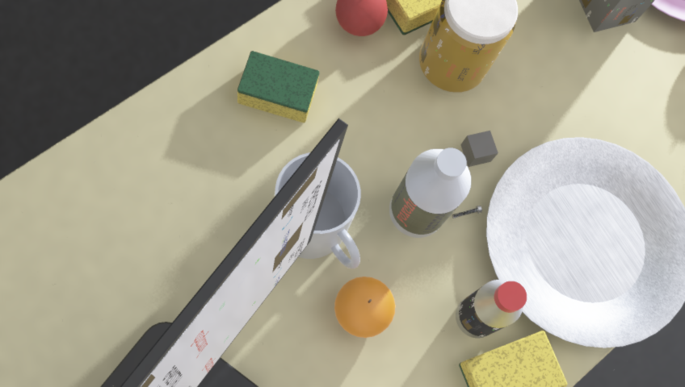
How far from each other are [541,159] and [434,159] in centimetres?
21.4

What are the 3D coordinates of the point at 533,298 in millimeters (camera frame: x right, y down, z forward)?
(219, 121, 925)

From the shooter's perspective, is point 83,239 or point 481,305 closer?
point 481,305

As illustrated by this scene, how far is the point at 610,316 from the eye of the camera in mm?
934

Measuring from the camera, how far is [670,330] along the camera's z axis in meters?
1.82

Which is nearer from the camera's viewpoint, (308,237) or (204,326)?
(204,326)

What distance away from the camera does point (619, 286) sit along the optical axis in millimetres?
953

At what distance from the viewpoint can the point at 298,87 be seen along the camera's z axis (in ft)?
3.10

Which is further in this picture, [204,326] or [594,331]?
[594,331]

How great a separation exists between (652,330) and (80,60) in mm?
1062

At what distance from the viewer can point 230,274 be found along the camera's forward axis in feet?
1.66

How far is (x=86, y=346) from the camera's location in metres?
0.86

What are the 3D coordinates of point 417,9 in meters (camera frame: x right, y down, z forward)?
(0.092, -0.227, 0.995)

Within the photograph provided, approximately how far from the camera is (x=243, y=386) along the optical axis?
861 millimetres

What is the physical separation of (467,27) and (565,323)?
352mm

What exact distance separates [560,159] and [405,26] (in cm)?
25.2

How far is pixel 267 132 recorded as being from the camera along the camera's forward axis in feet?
3.16
